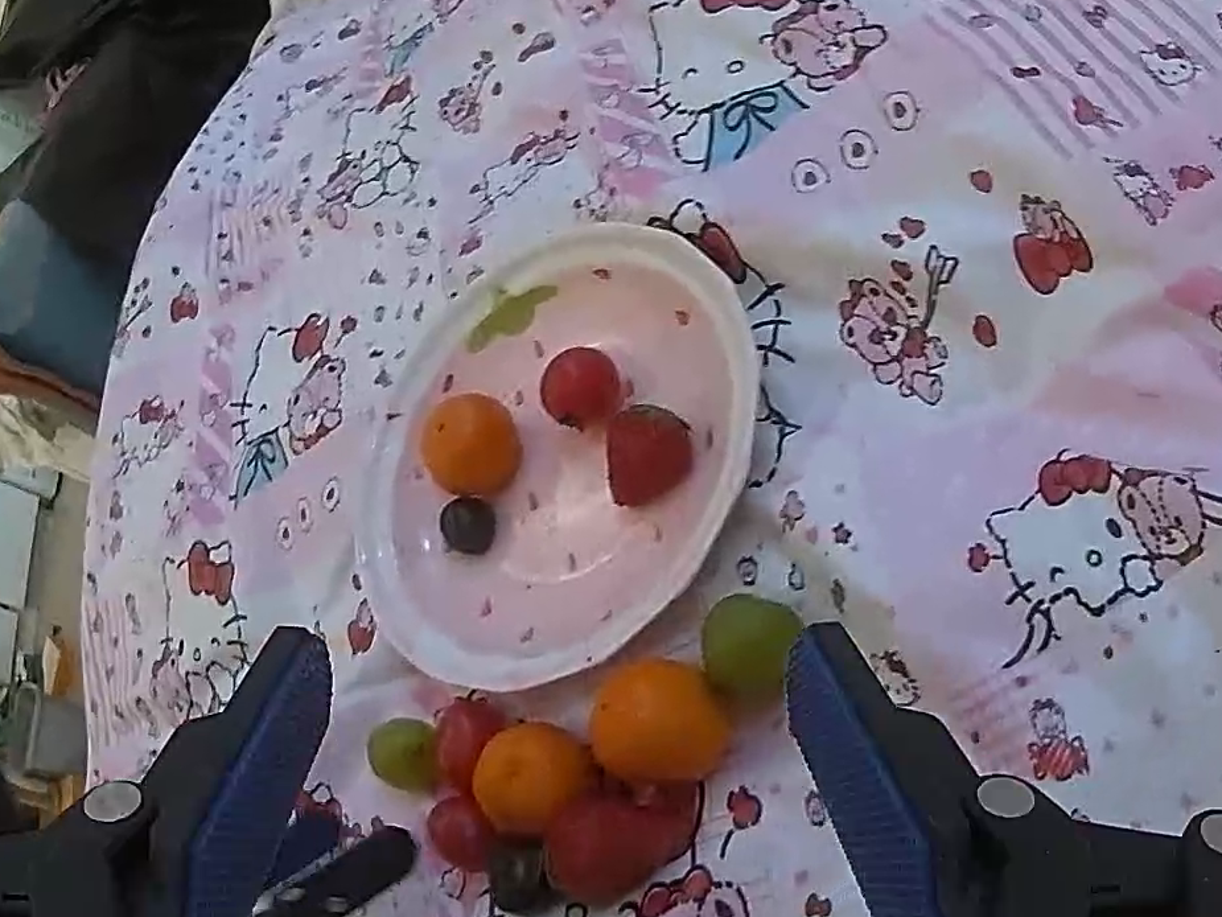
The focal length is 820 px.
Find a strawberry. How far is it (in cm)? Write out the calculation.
Pixel: (645, 440)
Edges: (649, 404), (649, 502)
Span in pixels = 502 - 404 = 98 px
Real span ≈ 3.6 cm
Depth = focal length × real span / span in pixels = 820 × 3.6 / 98 = 30.1 cm
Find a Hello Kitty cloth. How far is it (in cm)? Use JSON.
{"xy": [1122, 29], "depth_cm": 20.7}
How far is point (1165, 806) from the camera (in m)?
0.14
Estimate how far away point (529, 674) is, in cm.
27.3
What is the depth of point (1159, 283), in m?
0.18
